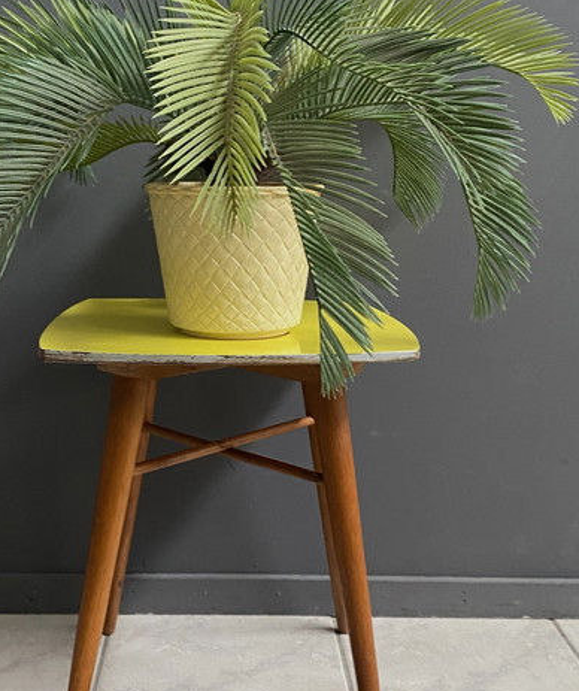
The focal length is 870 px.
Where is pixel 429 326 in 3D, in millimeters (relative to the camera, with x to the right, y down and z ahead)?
(227, -31, 1438)

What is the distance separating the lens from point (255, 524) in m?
1.48

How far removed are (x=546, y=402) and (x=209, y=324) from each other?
70 centimetres

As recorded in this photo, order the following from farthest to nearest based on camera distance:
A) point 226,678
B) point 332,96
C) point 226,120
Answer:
point 226,678 → point 332,96 → point 226,120

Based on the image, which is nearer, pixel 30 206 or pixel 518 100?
pixel 30 206

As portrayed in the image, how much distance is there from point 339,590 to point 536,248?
2.09 ft

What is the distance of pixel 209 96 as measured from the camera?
0.85 metres

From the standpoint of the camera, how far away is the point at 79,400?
4.69ft

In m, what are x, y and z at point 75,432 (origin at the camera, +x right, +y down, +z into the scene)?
(-0.36, 0.14, 1.44)

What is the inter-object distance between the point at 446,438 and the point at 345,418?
1.46ft

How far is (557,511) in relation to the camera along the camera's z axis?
59.4 inches

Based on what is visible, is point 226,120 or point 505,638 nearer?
point 226,120

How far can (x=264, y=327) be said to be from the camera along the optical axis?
103 centimetres

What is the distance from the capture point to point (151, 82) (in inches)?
38.1

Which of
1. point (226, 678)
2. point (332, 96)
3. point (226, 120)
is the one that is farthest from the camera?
point (226, 678)

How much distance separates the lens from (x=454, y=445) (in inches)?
58.4

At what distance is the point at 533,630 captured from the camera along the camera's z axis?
1480mm

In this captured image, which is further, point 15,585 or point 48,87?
point 15,585

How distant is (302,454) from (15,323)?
52cm

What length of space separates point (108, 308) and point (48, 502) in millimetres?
423

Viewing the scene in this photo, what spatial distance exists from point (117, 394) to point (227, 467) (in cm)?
44

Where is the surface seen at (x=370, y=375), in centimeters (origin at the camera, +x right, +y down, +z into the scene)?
(13, 5, 145)

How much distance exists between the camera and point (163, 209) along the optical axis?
1019 mm
